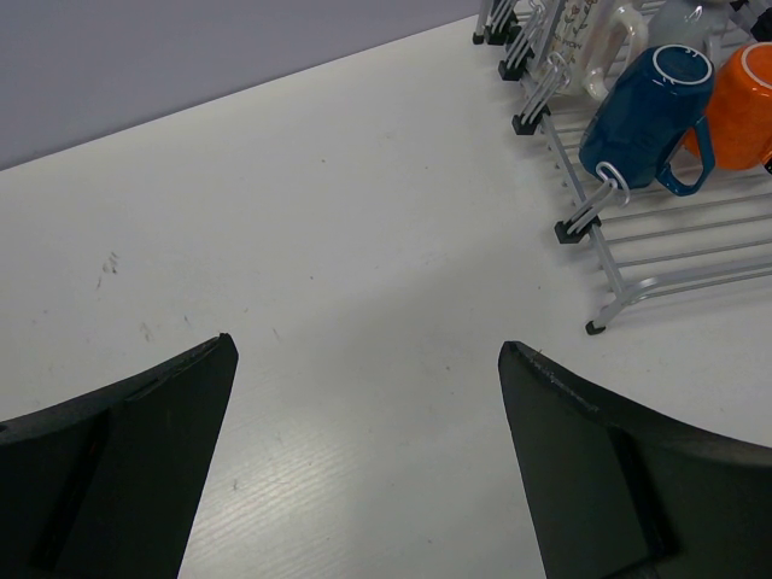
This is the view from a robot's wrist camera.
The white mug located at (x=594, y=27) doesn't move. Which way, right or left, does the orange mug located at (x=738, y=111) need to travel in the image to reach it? Left.
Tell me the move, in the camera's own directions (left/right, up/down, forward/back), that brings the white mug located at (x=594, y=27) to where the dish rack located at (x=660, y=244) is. 0.090 meters to the right; 0.202 meters down; 0.046 meters forward.
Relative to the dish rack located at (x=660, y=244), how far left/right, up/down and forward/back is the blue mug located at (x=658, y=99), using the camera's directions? 0.065 meters to the left; 0.108 meters up; 0.108 meters back.
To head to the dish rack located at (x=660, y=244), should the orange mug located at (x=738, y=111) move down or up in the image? Down.
